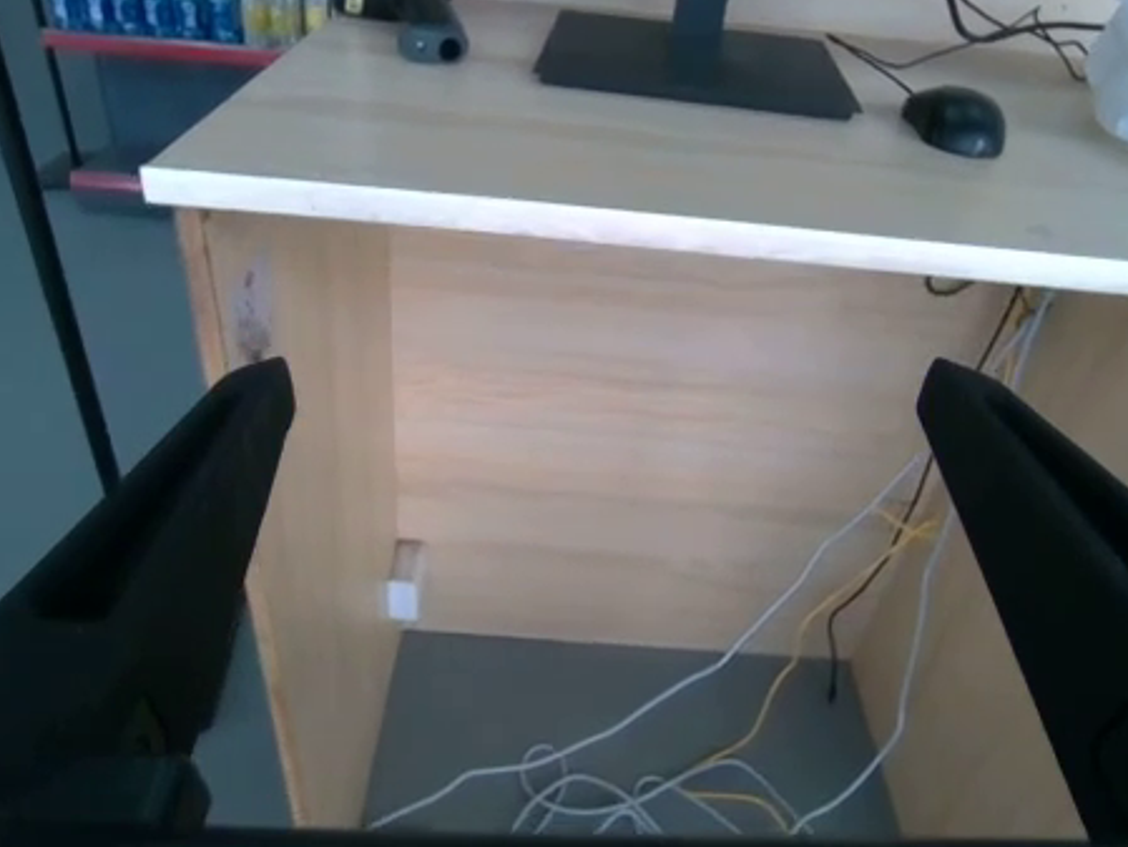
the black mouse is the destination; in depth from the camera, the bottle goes closer
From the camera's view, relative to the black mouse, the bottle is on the left.
